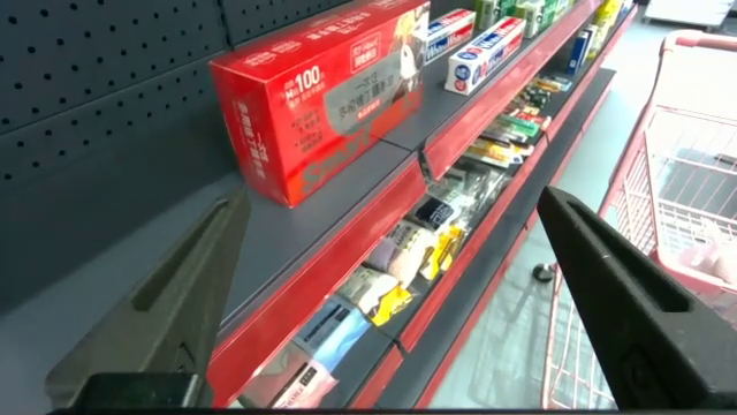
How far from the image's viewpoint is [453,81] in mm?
509

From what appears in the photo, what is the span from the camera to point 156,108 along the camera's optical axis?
48.8 cm

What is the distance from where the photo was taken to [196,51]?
512 mm

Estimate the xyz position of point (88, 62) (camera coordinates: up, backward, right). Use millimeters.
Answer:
(167, -419, -308)

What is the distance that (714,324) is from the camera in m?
0.076

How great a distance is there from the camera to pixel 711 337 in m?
0.073

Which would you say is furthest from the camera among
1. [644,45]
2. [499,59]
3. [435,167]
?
[644,45]

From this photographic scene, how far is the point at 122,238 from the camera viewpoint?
345 millimetres

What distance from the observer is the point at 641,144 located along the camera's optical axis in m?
0.788

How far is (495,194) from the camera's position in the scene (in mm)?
987

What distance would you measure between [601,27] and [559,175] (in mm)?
606

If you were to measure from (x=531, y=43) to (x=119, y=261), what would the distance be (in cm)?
66.7

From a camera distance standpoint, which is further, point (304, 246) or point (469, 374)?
point (469, 374)

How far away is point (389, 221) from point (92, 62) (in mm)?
374

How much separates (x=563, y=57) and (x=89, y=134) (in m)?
1.637

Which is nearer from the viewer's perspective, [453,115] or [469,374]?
[453,115]

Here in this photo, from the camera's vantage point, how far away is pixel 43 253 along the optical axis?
0.339 meters

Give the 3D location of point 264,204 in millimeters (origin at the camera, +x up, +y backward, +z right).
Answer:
(9, -358, -96)

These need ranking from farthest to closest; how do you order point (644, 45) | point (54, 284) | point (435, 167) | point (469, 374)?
point (644, 45) → point (469, 374) → point (435, 167) → point (54, 284)

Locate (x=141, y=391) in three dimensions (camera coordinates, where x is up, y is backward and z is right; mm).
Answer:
(-30, -63, -38)

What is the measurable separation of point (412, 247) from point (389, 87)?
1.411 feet

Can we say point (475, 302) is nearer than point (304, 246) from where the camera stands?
No

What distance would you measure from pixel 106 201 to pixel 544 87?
143.4 cm
